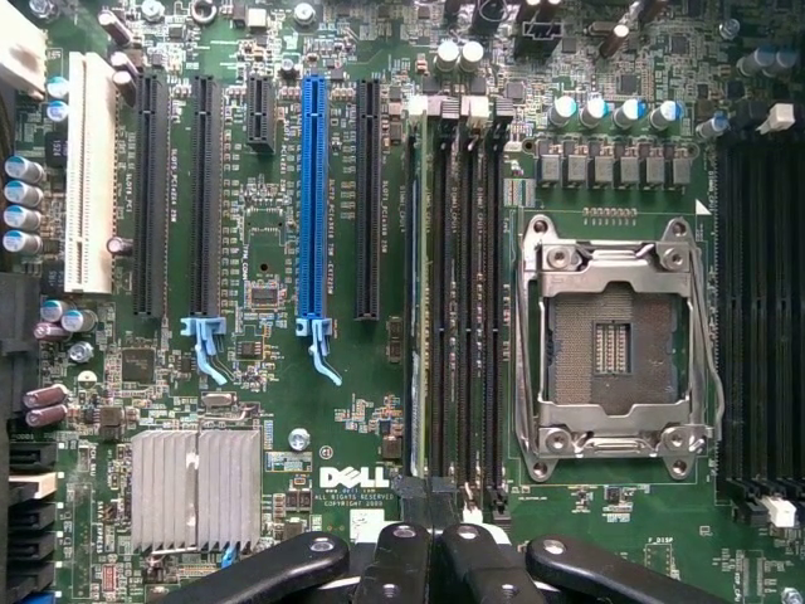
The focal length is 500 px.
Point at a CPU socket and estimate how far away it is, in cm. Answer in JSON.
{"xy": [613, 345], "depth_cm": 19.5}
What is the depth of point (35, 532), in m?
0.184
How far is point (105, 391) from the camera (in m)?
0.189
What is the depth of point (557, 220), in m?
0.198
